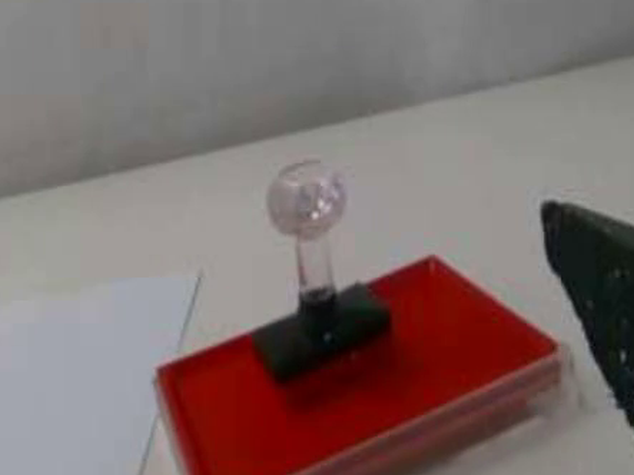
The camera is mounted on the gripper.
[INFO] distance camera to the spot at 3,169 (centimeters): 59.6
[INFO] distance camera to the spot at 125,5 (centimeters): 56.6
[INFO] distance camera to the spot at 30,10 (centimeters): 56.2
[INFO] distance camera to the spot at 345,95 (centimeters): 60.3
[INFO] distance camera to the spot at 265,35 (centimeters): 58.3
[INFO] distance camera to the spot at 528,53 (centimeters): 60.7
